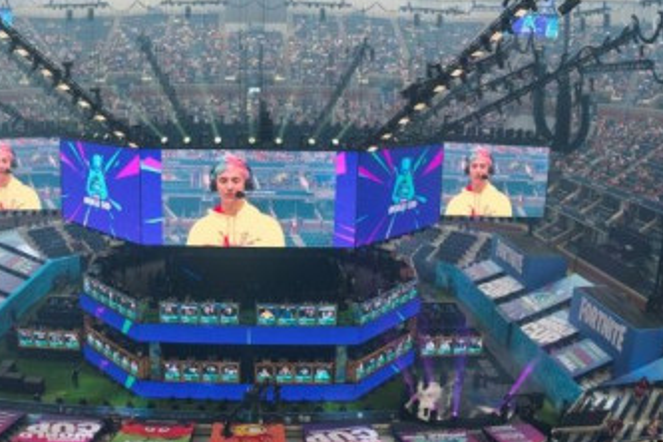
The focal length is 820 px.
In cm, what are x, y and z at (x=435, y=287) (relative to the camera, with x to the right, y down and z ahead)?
(483, 320, 3974)

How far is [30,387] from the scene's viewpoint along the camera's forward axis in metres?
26.3

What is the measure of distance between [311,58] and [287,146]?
32.1 meters

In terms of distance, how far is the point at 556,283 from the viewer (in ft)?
110

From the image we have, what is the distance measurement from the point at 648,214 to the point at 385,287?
1678 centimetres

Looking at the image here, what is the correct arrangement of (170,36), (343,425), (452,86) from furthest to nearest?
(170,36), (452,86), (343,425)

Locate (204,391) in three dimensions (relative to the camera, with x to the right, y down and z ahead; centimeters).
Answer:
(-422, 560, 2664)

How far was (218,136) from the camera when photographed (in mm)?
31430

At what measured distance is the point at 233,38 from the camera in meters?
55.3

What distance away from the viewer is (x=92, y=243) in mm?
39257

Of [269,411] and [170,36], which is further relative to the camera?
[170,36]

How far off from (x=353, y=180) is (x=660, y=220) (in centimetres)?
1871

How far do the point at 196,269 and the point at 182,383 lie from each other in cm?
528

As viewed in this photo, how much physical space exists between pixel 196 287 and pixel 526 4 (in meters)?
14.8

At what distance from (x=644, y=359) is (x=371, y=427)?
9.13m

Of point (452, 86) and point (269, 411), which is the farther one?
point (452, 86)

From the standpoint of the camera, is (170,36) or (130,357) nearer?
(130,357)

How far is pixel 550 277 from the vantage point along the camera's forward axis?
36051 millimetres

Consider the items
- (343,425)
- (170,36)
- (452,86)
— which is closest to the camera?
(343,425)

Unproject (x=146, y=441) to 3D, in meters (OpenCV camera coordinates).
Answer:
(-5.17, 6.11, 22.33)

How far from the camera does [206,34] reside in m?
57.0

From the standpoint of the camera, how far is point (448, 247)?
4296cm

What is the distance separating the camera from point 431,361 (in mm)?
30637
